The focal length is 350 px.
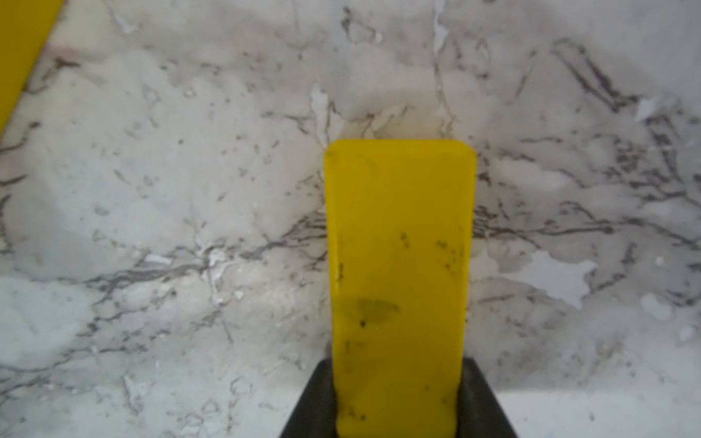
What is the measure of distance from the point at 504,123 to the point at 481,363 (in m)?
0.062

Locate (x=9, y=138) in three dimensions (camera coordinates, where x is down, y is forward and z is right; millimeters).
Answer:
(-18, 88, -78)

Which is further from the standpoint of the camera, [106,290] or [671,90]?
[106,290]

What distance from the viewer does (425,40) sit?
0.070 m

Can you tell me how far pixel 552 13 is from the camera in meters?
0.065

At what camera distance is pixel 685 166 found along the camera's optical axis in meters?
0.073

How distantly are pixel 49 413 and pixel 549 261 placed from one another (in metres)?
0.147

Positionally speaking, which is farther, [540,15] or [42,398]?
[42,398]

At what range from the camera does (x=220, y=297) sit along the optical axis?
0.098 metres

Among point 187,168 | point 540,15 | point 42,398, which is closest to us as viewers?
point 540,15

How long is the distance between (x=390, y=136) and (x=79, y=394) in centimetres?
11.2

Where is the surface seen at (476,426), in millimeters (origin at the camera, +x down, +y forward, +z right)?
(40, 74, 27)

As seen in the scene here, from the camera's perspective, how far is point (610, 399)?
0.321 ft

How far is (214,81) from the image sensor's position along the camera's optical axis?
0.257 feet

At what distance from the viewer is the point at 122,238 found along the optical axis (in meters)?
0.094

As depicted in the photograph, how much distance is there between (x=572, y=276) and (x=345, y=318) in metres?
0.059

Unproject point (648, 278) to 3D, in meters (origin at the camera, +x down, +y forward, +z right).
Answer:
(0.014, 0.084, 0.077)

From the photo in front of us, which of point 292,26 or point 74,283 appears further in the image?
point 74,283

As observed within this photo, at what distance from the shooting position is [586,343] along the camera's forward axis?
0.303 feet

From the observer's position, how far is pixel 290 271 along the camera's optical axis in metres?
0.093

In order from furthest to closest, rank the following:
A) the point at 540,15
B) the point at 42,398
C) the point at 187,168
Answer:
the point at 42,398 > the point at 187,168 > the point at 540,15

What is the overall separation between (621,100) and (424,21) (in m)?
0.047
